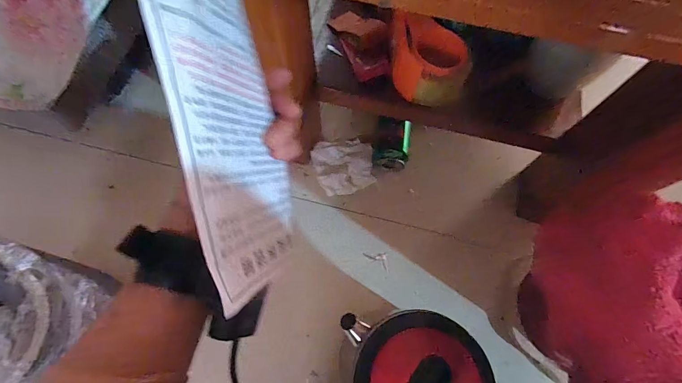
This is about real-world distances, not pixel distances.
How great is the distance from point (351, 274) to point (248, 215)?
408 millimetres

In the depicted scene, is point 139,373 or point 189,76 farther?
point 139,373

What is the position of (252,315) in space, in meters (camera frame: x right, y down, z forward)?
(-0.062, 0.086, 0.239)

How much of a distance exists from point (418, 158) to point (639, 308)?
0.514 m

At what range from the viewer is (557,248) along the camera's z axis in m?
0.207

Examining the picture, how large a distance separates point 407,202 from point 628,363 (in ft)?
1.606

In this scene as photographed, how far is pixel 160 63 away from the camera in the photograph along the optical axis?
0.516 feet

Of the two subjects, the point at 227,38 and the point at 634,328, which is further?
the point at 227,38

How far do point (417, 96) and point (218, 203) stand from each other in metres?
0.411

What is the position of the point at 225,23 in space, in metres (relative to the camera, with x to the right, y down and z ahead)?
(-0.072, -0.105, 0.213)

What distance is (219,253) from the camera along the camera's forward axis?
0.558 ft

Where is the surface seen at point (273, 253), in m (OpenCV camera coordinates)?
(-0.044, 0.040, 0.222)

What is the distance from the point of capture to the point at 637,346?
6.23 inches

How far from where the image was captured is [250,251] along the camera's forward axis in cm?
20.0

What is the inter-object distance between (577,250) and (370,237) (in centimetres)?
42.5

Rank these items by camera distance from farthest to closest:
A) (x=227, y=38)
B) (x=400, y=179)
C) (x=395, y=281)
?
1. (x=400, y=179)
2. (x=395, y=281)
3. (x=227, y=38)

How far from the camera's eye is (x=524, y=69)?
1.738 ft

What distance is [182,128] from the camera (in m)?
0.161

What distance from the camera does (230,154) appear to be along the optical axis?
195 millimetres

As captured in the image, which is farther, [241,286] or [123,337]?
[123,337]

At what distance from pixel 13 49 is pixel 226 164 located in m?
0.405

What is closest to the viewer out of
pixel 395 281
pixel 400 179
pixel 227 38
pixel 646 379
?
pixel 646 379

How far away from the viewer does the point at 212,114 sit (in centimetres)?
18.2
